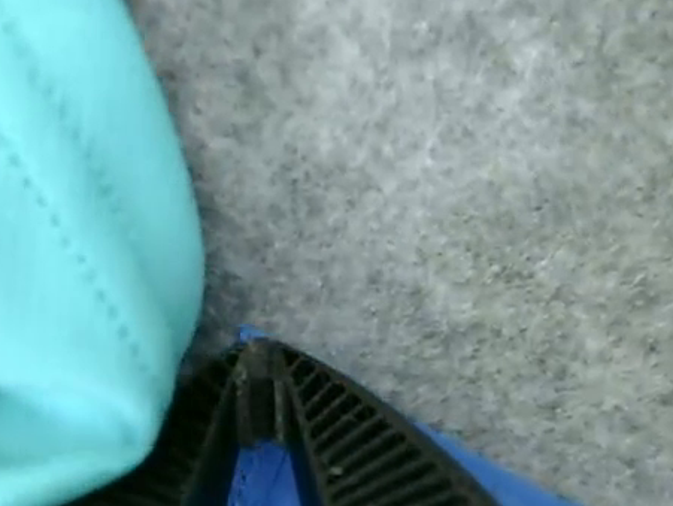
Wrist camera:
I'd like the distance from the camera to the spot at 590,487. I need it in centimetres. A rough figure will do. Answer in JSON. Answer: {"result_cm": 14}
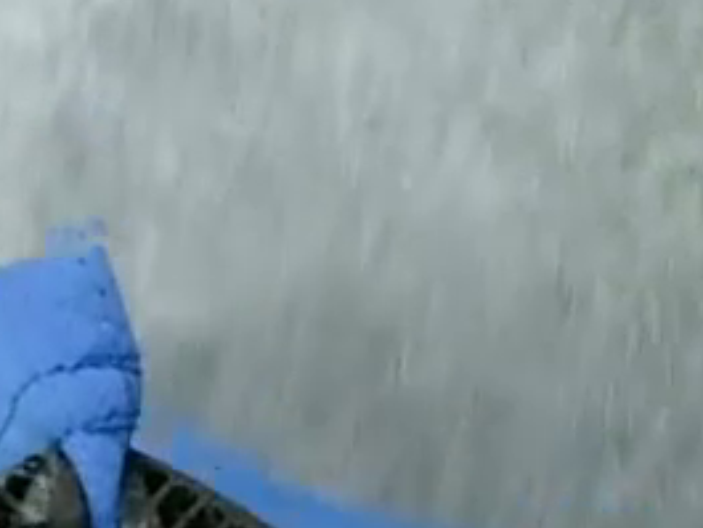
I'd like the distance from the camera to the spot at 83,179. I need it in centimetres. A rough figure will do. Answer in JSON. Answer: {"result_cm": 25}
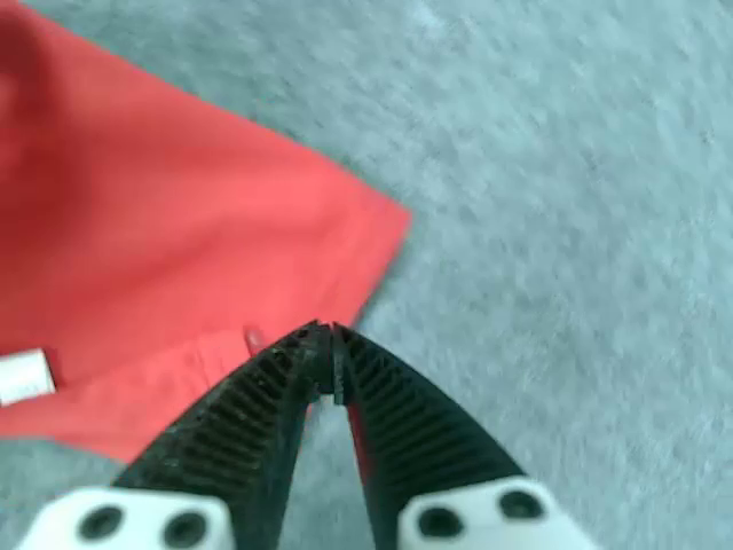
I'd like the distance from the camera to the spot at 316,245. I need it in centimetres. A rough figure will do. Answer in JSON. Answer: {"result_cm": 22}
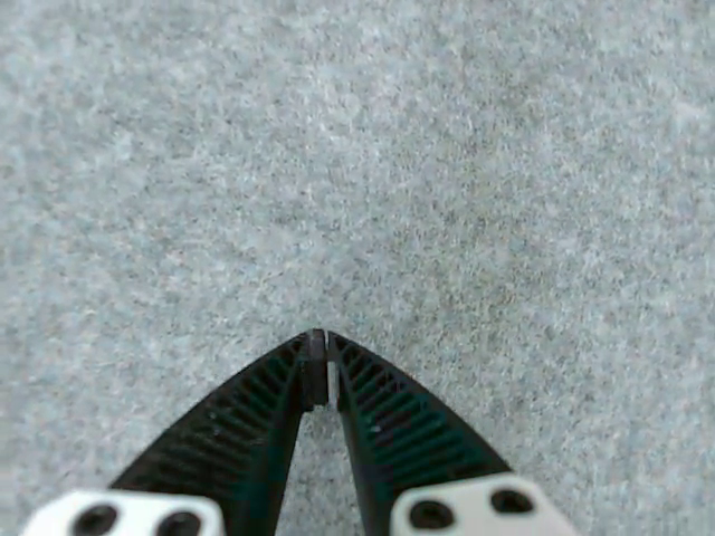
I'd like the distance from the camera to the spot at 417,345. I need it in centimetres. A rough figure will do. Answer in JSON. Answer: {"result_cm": 15}
